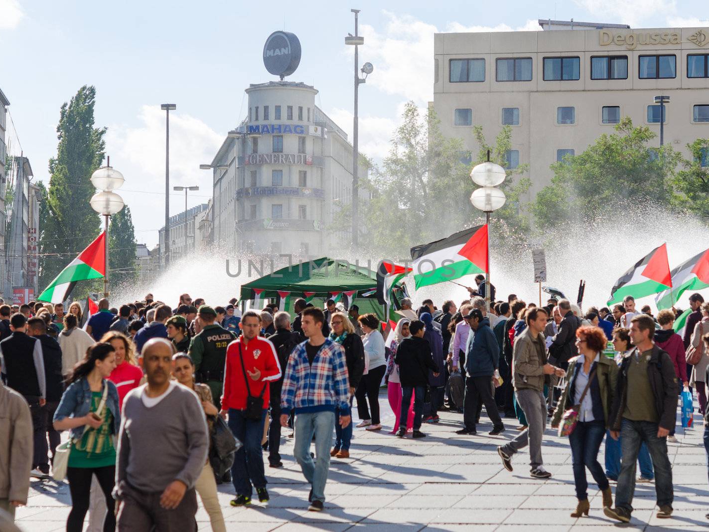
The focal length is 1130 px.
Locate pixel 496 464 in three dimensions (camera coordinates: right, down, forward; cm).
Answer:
(157, 221, 1255)

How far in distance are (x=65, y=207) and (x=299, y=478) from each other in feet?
209

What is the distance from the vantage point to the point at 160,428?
19.5 ft

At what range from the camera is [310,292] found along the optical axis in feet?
82.2

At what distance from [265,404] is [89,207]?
211 ft

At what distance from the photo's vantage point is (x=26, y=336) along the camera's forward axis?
12023 mm

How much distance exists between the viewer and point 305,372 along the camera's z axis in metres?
10.2

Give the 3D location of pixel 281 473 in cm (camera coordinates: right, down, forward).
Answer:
(-80, 226, 1229)

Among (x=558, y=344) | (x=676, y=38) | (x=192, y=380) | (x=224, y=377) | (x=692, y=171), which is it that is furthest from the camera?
(x=676, y=38)

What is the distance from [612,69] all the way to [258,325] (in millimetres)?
67582

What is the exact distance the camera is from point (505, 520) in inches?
361

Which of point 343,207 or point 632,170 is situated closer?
point 632,170

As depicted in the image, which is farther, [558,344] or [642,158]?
[642,158]

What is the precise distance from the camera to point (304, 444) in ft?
33.1

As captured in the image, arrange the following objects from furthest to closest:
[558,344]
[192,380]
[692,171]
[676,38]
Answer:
[676,38] → [692,171] → [558,344] → [192,380]

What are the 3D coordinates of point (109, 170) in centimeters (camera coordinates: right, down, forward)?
(-435, -170, 2000)

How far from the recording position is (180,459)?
599 cm

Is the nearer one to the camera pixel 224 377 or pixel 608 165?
pixel 224 377

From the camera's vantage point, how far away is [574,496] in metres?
10.3

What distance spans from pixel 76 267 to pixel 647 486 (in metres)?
11.6

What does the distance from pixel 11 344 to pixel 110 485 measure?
4941 millimetres

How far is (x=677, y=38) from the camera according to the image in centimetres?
7355

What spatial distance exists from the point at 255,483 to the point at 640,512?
3379 mm
